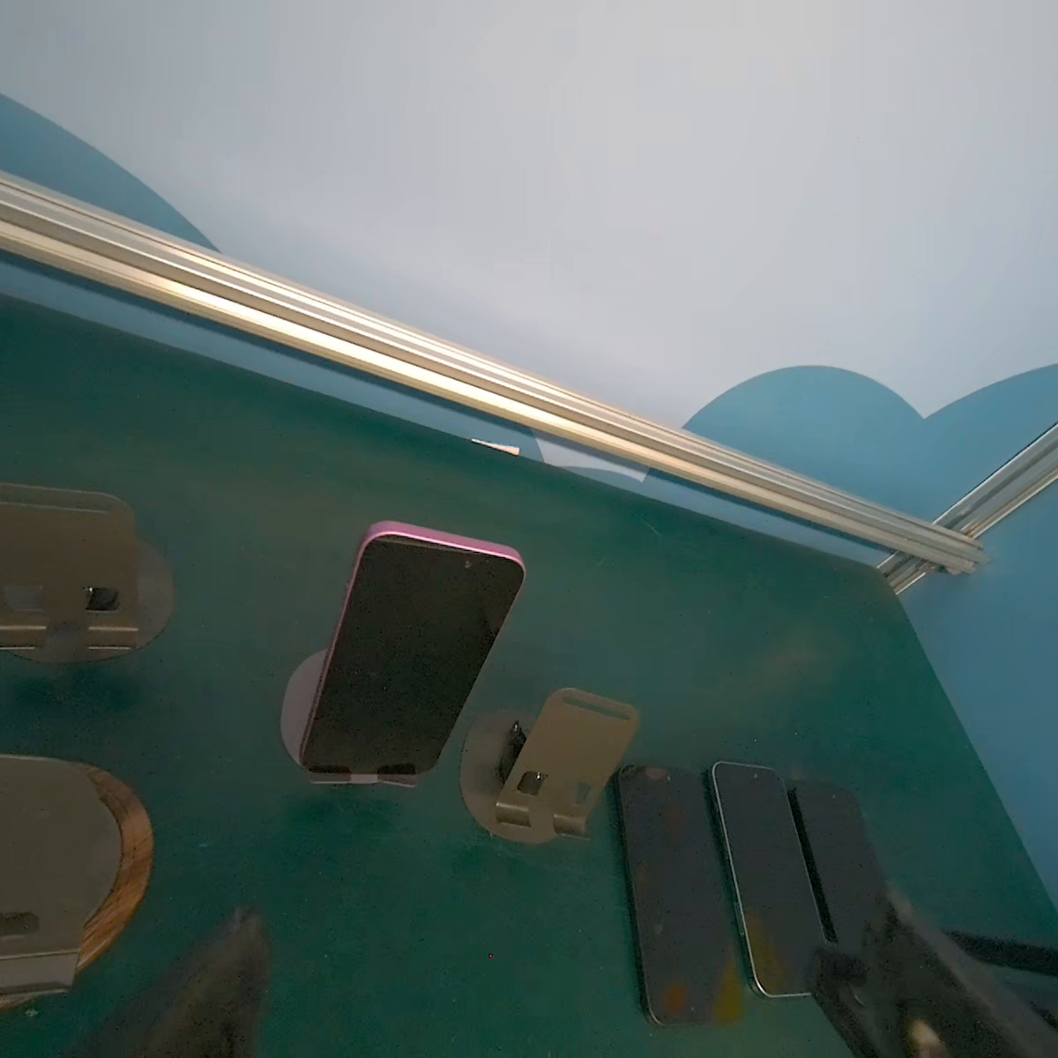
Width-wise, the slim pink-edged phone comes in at 6.7 centimeters.
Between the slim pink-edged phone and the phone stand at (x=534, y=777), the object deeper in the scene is the phone stand.
